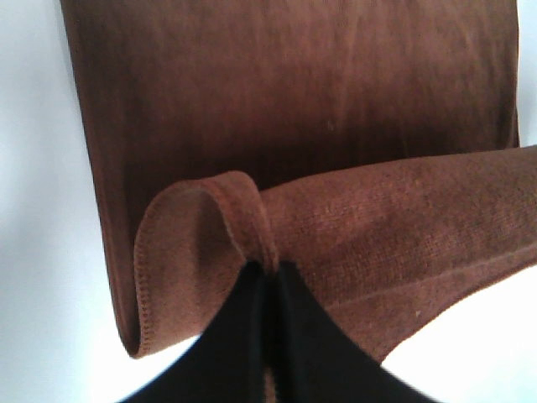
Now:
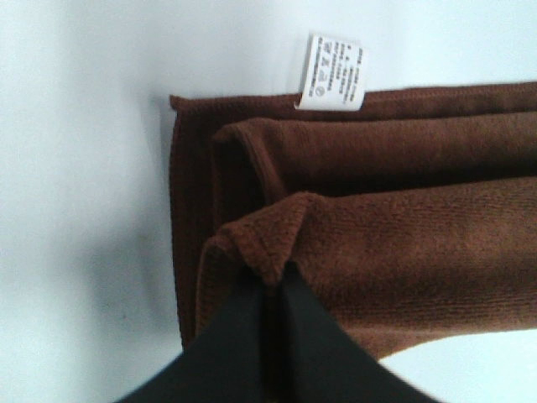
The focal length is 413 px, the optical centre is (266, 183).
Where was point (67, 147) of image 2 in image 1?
out of view
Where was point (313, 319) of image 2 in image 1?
on the gripper
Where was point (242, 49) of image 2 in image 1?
out of view
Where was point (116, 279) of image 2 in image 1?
out of view
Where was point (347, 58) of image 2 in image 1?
out of view
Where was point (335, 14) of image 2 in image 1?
out of view
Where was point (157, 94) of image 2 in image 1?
out of view
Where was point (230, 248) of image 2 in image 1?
moved
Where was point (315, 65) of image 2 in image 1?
out of view
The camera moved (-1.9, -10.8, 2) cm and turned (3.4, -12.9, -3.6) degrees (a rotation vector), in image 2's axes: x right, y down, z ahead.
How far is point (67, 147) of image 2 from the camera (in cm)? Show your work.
Same point in image 1: out of view, so can't triangulate
Depth by eye ≈ 15.9 cm
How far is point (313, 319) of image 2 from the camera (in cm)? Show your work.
Same point in image 1: it moves with the camera, so can't triangulate
Depth by eye ≈ 8.6 cm
